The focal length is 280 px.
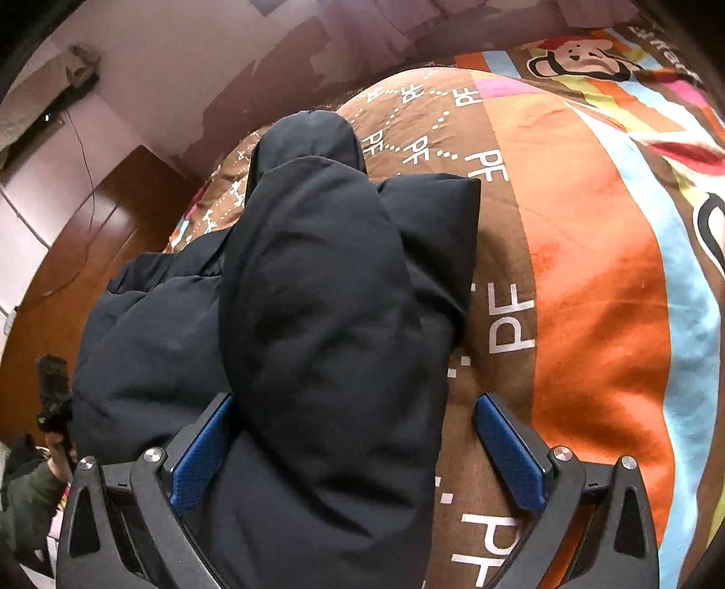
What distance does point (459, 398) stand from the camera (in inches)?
3.94

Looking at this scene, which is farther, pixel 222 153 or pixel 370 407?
pixel 222 153

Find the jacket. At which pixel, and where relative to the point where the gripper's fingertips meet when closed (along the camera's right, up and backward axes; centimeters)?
[317,317], offset (-1.3, 3.6, 4.6)

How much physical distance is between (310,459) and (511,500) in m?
0.07

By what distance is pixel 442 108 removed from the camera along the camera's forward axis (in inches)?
7.16

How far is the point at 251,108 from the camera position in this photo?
802 mm

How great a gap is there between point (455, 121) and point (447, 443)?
0.22 meters

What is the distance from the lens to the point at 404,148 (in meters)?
0.20

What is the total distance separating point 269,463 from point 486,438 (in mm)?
80

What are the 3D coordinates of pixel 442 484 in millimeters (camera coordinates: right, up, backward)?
(31, -62, -85)

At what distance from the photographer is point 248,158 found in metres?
0.61

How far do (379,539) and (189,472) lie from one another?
6.1cm

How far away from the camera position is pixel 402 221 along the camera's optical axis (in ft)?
0.35

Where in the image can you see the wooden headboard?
[103, 253]

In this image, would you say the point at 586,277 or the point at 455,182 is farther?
the point at 455,182

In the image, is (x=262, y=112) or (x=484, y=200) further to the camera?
(x=262, y=112)

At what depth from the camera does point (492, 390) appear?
3.63 inches

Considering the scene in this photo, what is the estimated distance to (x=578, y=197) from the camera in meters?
0.10

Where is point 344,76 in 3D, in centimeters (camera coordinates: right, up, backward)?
(-4.7, 79.5, -66.8)
